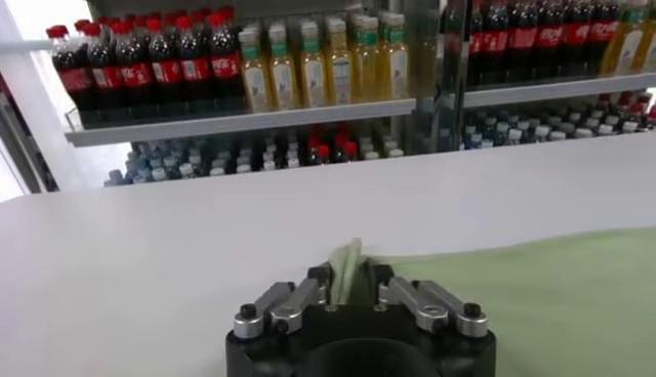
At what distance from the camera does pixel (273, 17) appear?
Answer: 31.9 inches
